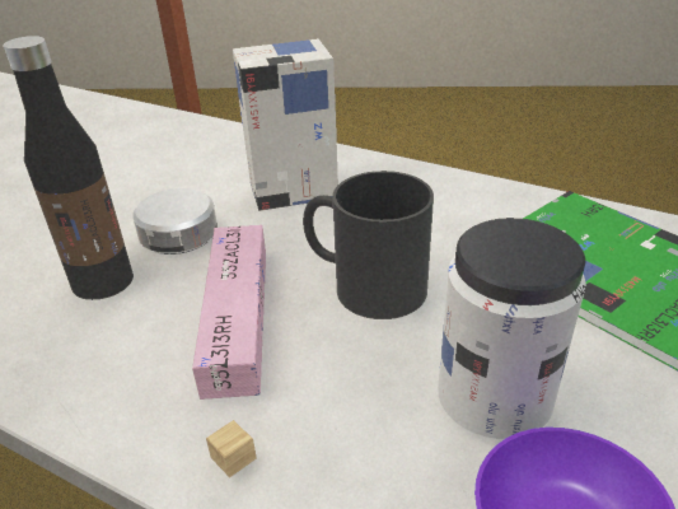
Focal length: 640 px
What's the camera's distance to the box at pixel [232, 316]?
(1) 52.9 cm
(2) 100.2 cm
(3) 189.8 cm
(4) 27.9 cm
(1)
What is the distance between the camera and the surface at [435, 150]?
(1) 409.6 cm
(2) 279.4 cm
(2)
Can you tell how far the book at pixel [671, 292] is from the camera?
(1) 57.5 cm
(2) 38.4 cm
(1)
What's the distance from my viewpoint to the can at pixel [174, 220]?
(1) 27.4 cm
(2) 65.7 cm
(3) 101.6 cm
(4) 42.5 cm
(2)
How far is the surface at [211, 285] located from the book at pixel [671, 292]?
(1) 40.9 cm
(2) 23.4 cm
(1)
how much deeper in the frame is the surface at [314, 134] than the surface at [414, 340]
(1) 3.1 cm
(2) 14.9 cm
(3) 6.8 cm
(2)
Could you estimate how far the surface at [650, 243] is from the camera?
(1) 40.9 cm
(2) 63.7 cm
(2)
